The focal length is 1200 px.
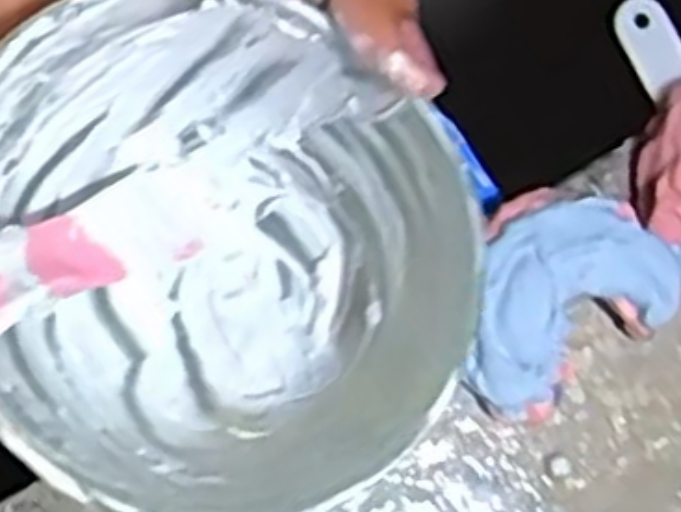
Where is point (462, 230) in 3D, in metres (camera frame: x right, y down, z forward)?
(0.029, -0.006, 0.286)

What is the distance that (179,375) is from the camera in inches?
13.80

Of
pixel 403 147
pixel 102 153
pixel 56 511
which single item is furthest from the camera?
pixel 56 511

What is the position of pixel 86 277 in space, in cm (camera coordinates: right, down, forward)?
(-6.6, 0.6, 30.9)

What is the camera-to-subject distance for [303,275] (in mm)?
357

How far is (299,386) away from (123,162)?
3.24 inches

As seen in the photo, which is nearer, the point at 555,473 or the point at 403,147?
the point at 403,147

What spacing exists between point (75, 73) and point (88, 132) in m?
0.024

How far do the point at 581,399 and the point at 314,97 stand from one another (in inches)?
6.11

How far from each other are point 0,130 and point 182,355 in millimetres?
91

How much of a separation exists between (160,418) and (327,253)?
6.8 cm

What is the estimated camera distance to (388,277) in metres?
0.331

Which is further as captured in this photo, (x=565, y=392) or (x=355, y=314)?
(x=565, y=392)

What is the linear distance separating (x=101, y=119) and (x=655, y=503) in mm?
225

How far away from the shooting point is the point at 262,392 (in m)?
0.346

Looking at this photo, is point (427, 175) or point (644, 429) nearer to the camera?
point (427, 175)

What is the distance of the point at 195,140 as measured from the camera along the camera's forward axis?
0.347 m

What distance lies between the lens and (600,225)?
0.391 m

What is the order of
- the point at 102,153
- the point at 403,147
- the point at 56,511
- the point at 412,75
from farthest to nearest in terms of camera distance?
1. the point at 56,511
2. the point at 102,153
3. the point at 403,147
4. the point at 412,75

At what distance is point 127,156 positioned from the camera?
0.345 metres

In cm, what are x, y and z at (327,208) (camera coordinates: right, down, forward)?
(-0.4, -1.4, 35.1)

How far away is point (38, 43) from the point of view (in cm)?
29.1

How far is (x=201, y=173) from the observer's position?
352 mm
